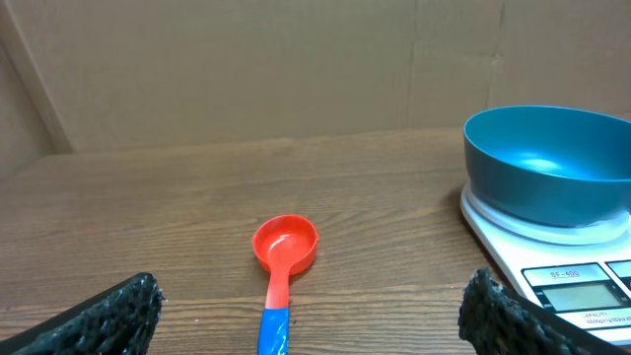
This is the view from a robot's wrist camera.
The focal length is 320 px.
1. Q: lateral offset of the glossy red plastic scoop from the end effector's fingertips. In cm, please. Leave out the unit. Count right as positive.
-3.2
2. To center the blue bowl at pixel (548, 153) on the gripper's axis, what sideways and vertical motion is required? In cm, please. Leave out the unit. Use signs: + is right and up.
(+27.3, -6.6)
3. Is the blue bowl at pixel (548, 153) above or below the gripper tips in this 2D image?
above
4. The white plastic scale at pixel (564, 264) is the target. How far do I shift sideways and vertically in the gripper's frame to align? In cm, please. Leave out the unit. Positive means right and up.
(+21.4, -11.5)
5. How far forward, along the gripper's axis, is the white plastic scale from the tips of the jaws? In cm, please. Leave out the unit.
14.3
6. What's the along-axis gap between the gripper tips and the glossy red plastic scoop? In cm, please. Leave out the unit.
20.8
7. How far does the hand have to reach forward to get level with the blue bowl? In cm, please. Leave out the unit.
27.9
